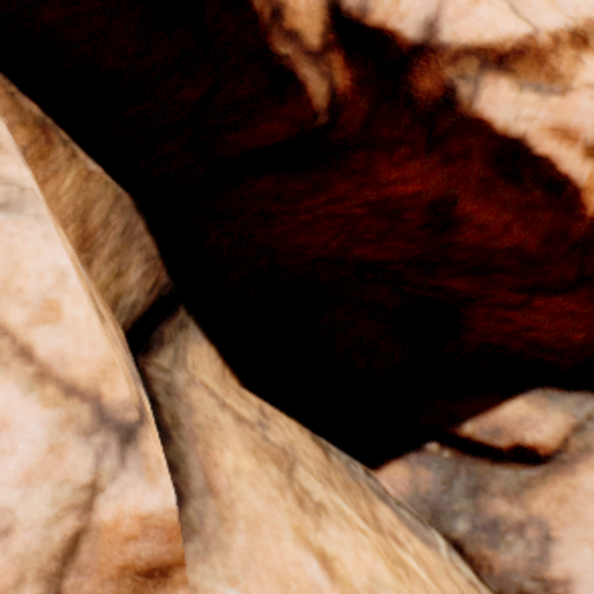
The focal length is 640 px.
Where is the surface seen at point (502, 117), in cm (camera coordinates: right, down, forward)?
(153, -141, 517)

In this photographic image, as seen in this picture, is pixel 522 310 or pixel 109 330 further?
pixel 522 310

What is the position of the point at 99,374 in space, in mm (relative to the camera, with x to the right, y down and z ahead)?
(-1068, 409, 3408)

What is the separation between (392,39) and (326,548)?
12.4 feet

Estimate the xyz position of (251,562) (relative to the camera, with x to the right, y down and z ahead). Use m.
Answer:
(-0.36, 1.76, 4.72)

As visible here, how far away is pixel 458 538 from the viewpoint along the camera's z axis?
279 inches

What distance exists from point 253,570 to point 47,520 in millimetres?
1976

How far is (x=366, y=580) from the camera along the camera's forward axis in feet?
16.9

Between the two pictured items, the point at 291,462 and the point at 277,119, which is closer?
the point at 277,119

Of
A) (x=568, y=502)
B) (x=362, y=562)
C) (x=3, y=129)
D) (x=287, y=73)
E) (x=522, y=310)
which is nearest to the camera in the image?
(x=3, y=129)

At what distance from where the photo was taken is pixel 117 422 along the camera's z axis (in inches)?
132

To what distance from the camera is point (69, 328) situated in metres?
3.42

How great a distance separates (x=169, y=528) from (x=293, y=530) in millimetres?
2036

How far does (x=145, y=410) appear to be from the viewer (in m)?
3.86

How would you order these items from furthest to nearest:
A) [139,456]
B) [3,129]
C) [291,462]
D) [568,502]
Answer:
[568,502], [291,462], [3,129], [139,456]

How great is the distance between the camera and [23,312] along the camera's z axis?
3297 mm

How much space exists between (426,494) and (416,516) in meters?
0.25

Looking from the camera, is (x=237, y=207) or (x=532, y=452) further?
(x=532, y=452)

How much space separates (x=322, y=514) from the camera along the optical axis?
5.44 metres

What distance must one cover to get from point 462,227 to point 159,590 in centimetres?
361

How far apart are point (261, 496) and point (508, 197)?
302 centimetres

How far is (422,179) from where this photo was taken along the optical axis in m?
5.18

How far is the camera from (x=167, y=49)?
4381 millimetres
